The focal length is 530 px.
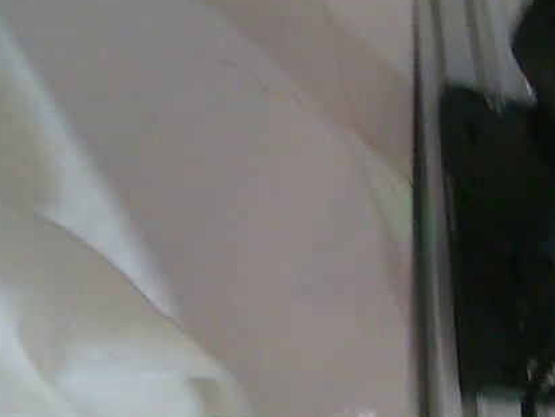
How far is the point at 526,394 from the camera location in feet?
0.699

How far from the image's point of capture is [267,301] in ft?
0.731

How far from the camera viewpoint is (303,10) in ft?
1.154

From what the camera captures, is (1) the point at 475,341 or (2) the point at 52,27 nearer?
(1) the point at 475,341

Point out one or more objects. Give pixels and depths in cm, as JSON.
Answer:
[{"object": "aluminium rail", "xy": [426, 199], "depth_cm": 27.5}, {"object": "t-shirt", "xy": [18, 333], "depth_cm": 18.7}, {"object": "black arm mount", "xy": [514, 279], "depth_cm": 24.7}]

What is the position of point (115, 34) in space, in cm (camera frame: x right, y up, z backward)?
(-8.7, 9.4, -29.9)

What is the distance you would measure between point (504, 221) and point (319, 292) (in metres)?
0.095

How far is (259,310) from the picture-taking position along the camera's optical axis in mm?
219

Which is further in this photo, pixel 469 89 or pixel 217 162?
pixel 469 89

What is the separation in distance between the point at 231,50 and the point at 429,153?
128 millimetres

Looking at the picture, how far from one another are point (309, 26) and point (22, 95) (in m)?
0.174

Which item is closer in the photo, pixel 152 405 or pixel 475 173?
pixel 152 405

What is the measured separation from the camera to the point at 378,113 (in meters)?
0.310

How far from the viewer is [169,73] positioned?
290mm

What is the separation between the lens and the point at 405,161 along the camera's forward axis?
0.291 meters

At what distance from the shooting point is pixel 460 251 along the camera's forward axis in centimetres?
25.1

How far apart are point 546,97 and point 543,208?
55 mm

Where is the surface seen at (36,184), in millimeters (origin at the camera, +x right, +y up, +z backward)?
(-102, 10, -232)
